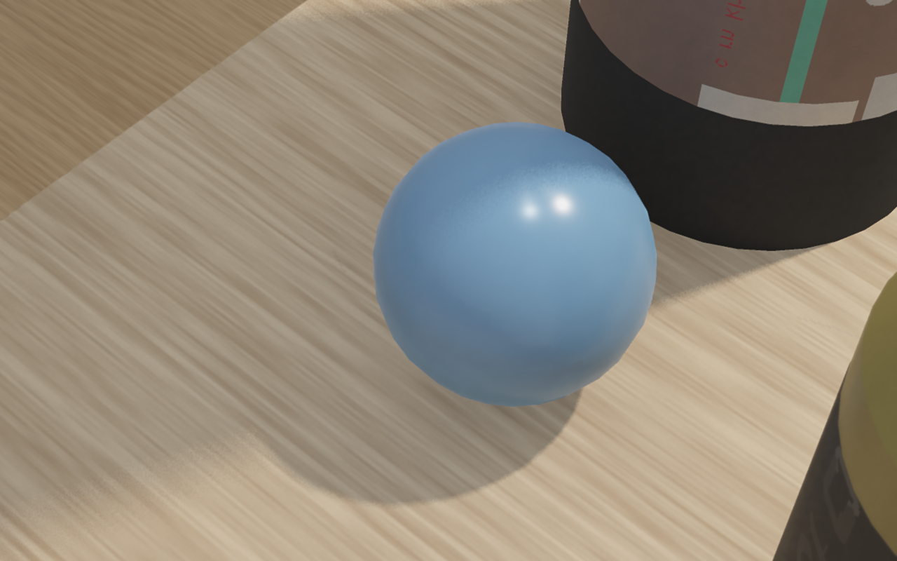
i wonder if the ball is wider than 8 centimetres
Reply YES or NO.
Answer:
NO
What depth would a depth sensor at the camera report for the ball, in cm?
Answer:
Estimated at 27.2 centimetres.
